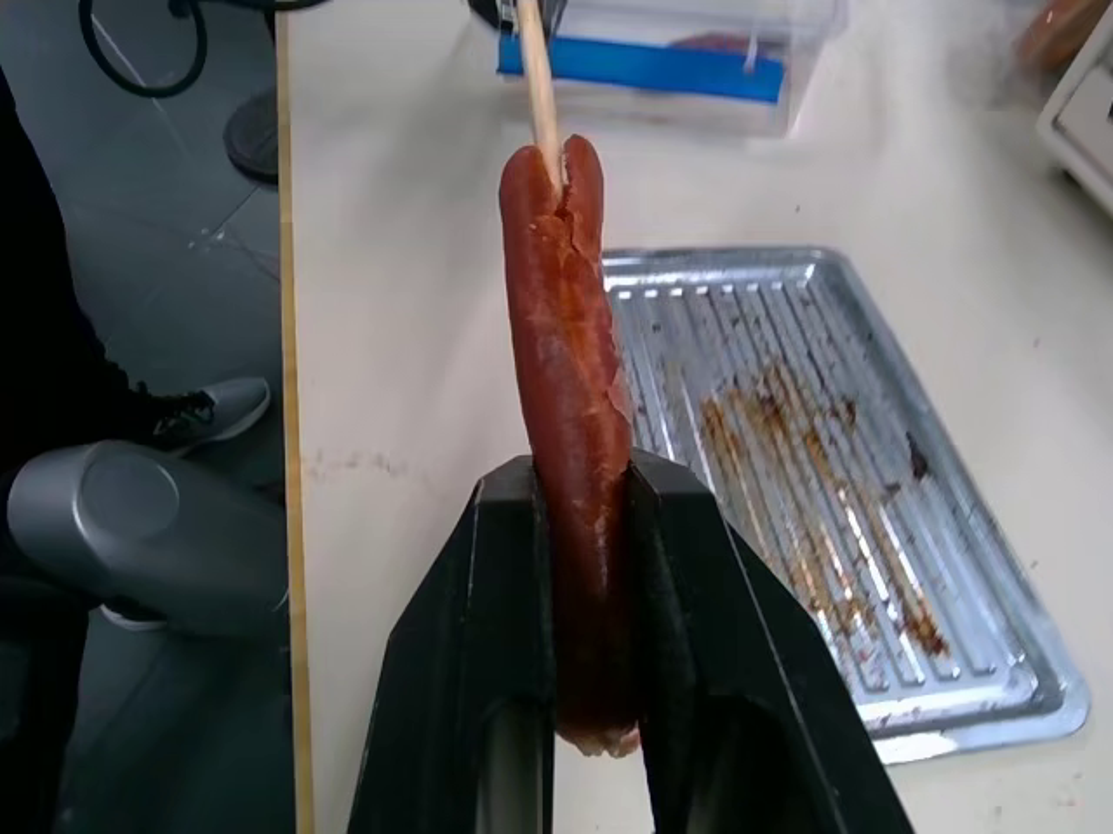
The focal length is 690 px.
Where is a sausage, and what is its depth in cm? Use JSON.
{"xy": [574, 391], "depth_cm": 8.7}
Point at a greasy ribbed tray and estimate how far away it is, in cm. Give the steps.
Pixel: (771, 377)
Edge pixels: (687, 251), (964, 749)
Apparent size = sqrt((964 - 687)**2 + (749 - 251)**2) = 570 px
True size ~ 21.7 cm
Depth = focal length * true size / apparent size = 690 * 21.7 / 570 = 26.3 cm
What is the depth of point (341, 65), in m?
0.413
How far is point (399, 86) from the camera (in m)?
0.401
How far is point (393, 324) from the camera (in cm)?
30.2
